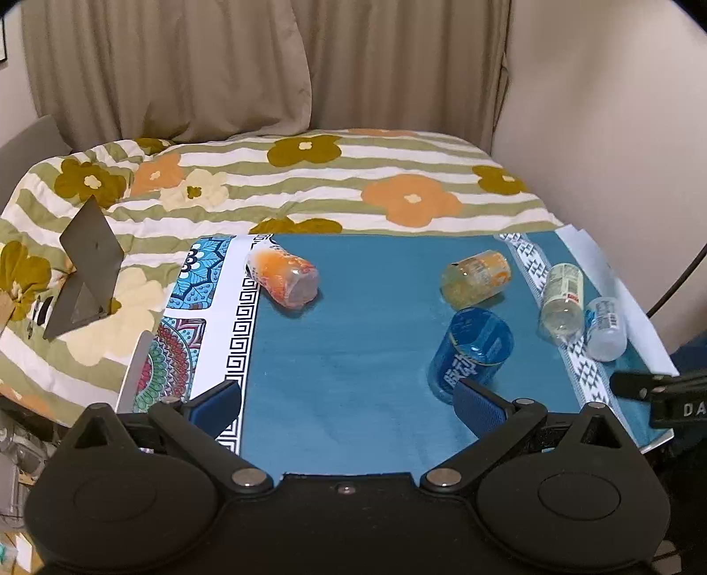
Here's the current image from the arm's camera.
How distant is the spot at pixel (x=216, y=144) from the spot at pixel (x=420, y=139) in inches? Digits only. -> 32.6
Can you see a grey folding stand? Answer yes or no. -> yes
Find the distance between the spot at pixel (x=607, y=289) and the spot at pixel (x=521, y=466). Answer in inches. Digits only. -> 20.2
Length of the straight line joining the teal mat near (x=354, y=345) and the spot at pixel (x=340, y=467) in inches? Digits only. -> 6.0
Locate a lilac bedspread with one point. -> lilac bedspread not visible
